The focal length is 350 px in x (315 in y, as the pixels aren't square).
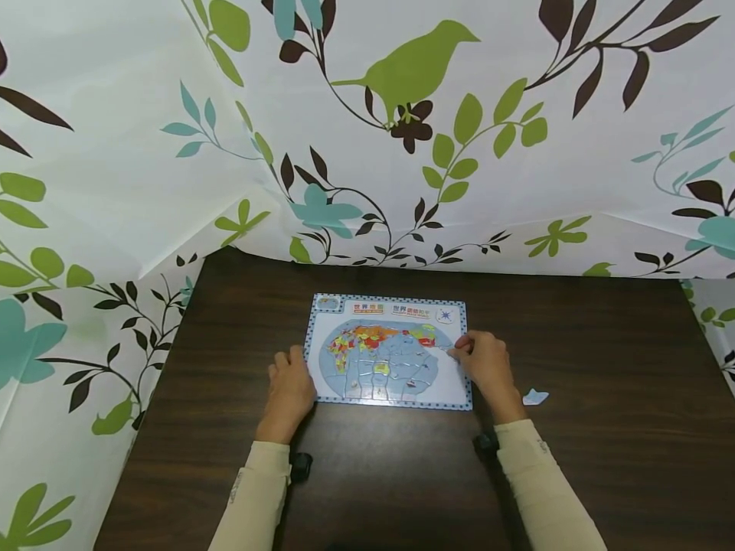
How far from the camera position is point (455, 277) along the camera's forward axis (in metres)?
0.742

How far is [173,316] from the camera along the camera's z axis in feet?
2.168

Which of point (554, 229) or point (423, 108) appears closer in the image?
point (423, 108)

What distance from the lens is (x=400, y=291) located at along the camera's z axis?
2.345 ft

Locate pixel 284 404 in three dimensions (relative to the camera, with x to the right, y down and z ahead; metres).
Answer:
(-0.117, 0.202, 0.499)

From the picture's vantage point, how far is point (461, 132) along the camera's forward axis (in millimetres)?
342

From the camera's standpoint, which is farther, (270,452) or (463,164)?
(270,452)

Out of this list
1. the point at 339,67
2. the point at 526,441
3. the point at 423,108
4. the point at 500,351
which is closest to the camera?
the point at 339,67

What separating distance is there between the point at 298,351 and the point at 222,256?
330 mm

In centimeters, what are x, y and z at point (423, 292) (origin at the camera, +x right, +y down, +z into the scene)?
(11.4, 3.9, 71.6)

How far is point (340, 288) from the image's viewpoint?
72.3 centimetres

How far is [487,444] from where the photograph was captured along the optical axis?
517mm

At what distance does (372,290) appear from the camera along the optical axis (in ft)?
2.344

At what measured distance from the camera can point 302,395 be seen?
20.31 inches

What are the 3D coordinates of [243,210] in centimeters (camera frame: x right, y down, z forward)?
(-19.4, -11.4, 56.0)

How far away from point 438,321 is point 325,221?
31.5cm

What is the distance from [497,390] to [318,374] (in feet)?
0.985

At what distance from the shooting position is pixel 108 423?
0.506 meters

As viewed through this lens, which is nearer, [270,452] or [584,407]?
[270,452]

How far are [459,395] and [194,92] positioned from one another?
1.942 feet

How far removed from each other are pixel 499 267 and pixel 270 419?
49.4 centimetres

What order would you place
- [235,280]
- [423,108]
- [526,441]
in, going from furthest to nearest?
[235,280] → [526,441] → [423,108]

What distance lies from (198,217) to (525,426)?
0.546 meters
